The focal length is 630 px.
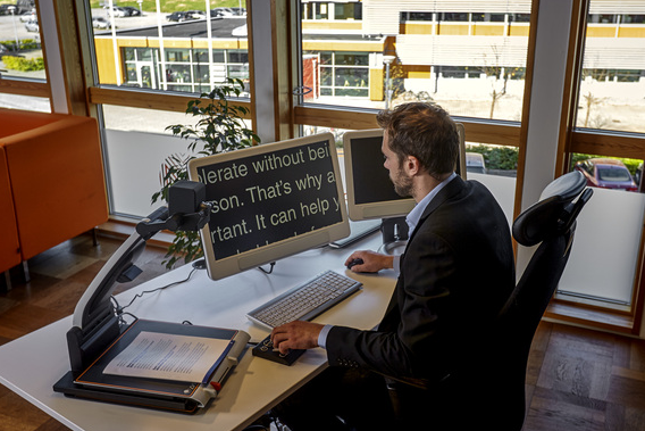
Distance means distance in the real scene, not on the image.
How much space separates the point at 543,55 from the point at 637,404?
67.4 inches

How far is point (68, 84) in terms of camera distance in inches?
176

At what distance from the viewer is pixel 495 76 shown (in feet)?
11.0

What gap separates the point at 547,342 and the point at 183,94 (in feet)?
8.99

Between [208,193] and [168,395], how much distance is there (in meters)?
0.69

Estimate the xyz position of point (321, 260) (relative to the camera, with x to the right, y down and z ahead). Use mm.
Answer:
(-1, 173, 2429)

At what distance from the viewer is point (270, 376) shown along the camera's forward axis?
1.73 meters

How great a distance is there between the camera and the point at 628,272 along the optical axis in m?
3.37

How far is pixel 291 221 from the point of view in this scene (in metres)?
2.26

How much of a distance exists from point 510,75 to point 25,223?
3001mm

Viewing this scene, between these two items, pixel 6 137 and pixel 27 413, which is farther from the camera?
pixel 6 137

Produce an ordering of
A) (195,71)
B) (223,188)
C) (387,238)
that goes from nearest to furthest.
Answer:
(223,188) < (387,238) < (195,71)

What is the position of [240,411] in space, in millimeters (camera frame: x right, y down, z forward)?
(-203, 485, 1601)

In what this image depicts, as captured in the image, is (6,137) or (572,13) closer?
(572,13)

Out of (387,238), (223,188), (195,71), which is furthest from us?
(195,71)

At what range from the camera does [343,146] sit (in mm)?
2419

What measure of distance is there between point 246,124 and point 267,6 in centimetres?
77

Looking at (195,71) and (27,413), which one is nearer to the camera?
(27,413)

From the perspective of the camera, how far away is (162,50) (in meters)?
4.29

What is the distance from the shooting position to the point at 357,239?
102 inches

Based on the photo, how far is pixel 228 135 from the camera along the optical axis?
3430 millimetres

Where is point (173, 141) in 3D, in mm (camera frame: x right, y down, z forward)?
(-1027, -512, 4420)

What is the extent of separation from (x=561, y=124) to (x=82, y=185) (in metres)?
3.07
